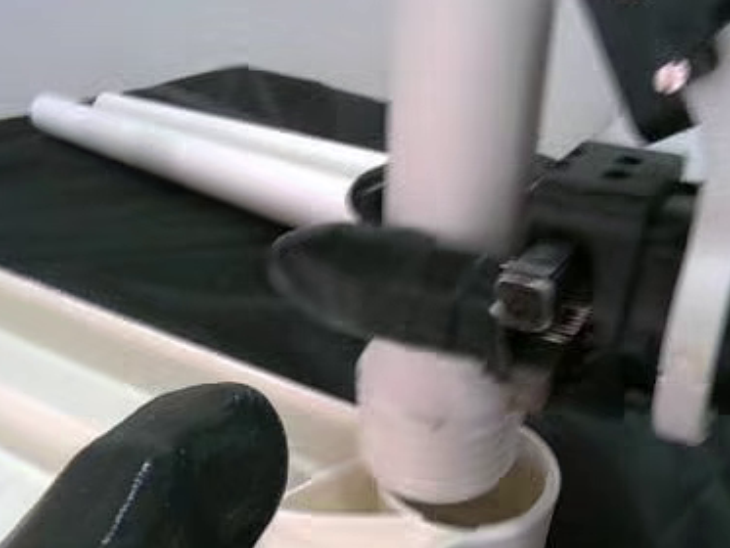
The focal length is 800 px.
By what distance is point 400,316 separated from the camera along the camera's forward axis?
0.184 meters

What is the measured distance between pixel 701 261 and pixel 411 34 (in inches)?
3.08

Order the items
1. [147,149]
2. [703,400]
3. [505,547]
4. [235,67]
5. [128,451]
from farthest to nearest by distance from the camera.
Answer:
[235,67] → [147,149] → [505,547] → [703,400] → [128,451]

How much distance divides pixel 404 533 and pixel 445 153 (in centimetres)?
11.3

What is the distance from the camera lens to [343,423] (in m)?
0.267

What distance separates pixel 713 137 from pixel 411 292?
71mm

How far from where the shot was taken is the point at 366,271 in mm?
187

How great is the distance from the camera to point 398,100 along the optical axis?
186 millimetres

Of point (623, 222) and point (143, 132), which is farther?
point (143, 132)

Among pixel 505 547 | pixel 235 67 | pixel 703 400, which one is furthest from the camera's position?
pixel 235 67

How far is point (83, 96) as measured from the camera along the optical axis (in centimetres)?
71.7

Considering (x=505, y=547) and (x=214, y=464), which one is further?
(x=505, y=547)

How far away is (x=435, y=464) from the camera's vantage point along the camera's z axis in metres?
0.221

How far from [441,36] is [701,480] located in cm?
20.3

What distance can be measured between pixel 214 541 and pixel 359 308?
0.367ft

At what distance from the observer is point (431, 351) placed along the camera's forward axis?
0.619 feet

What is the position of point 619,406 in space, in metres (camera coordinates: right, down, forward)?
(0.062, 0.032, 0.188)

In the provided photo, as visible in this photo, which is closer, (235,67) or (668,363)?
(668,363)

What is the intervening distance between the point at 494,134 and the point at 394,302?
0.143ft

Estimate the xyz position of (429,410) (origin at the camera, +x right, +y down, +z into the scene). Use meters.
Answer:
(0.017, 0.036, 0.211)

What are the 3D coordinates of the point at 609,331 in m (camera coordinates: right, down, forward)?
(0.054, 0.012, 0.171)

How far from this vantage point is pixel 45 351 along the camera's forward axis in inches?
13.39

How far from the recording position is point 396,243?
0.186 meters
